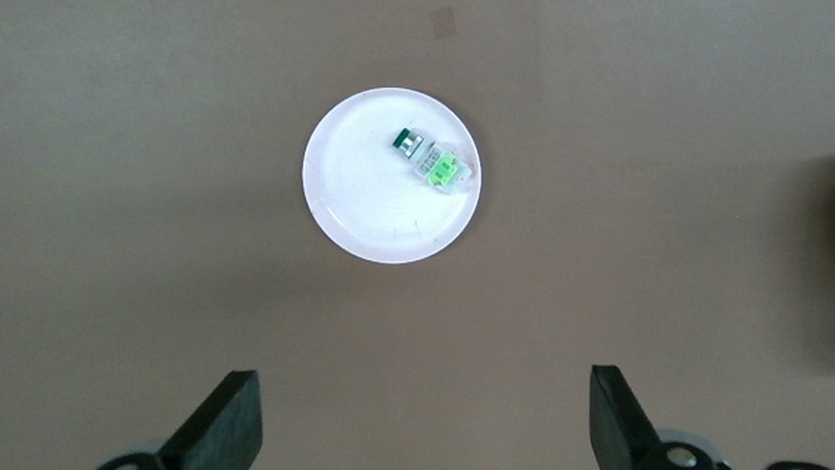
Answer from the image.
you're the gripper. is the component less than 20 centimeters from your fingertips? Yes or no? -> no
